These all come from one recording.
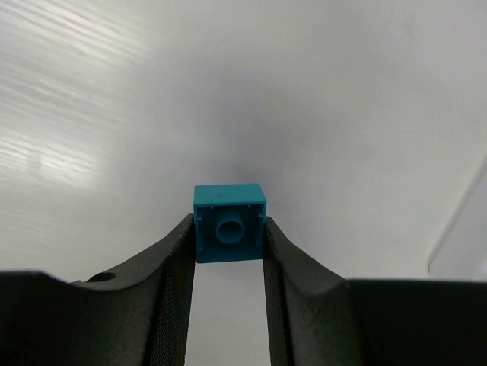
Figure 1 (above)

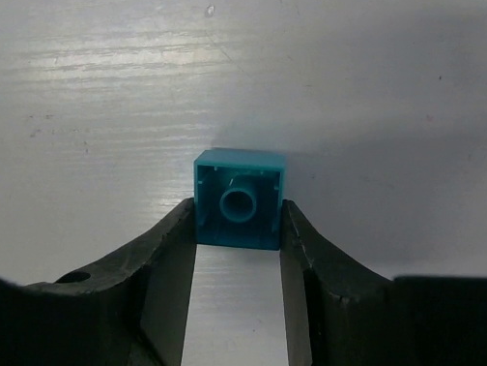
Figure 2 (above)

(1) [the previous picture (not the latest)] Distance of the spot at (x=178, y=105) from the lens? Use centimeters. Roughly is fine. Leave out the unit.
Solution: 18
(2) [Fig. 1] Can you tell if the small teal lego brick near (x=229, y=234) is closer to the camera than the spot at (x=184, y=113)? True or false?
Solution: true
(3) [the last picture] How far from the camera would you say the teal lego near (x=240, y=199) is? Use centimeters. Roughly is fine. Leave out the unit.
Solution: 14
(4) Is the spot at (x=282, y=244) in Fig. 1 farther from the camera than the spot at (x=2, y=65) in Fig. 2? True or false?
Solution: false
